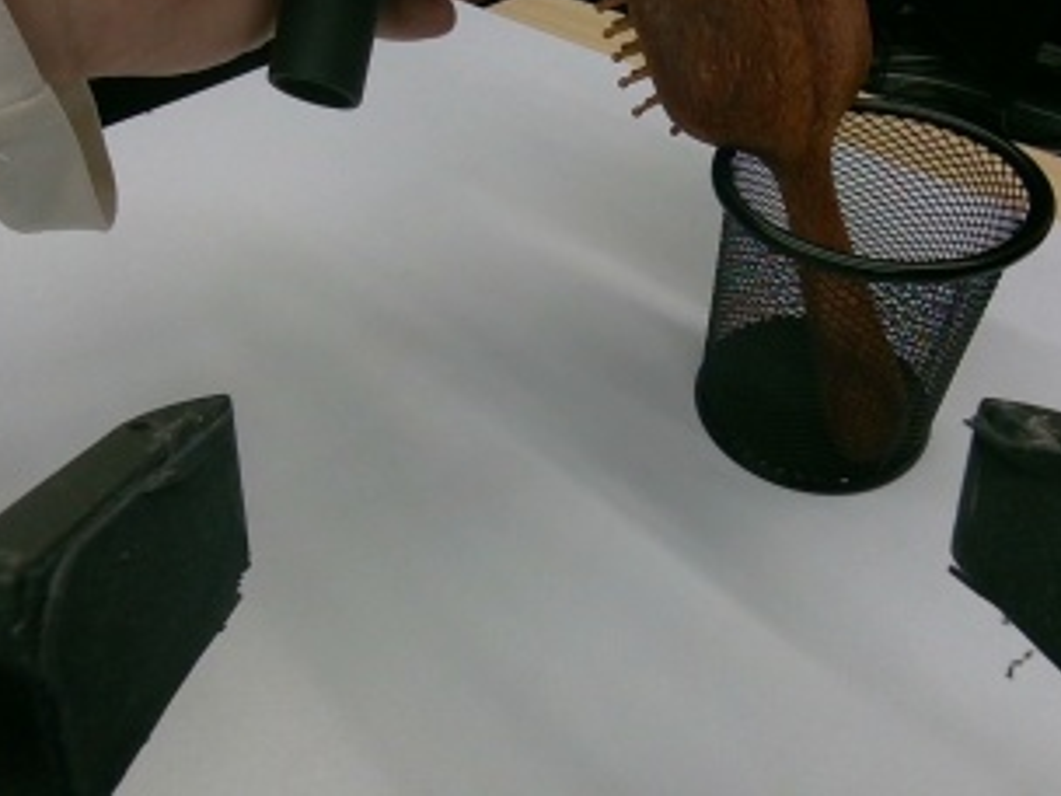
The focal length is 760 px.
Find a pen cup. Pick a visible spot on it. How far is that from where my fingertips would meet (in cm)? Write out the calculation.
Where the fingertips would meet: pixel (589, 420), depth ≈ 11.2 cm
Pen cup: pixel (944, 190), depth ≈ 22.9 cm
Ahead = object depth - fingertip depth = 22.9 - 11.2 = 11.7 cm
Right of the fingertips ≈ 11.7 cm
Down from the fingertips ≈ -6.3 cm
Total distance = √(ahead² + right² + down²) = √(11.7² + 11.7² + (-6.3)²) = 17.7 cm
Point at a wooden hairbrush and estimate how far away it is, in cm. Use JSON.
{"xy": [748, 29], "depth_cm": 20.3}
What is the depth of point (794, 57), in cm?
20.7
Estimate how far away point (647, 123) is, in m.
0.432
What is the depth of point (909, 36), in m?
1.785
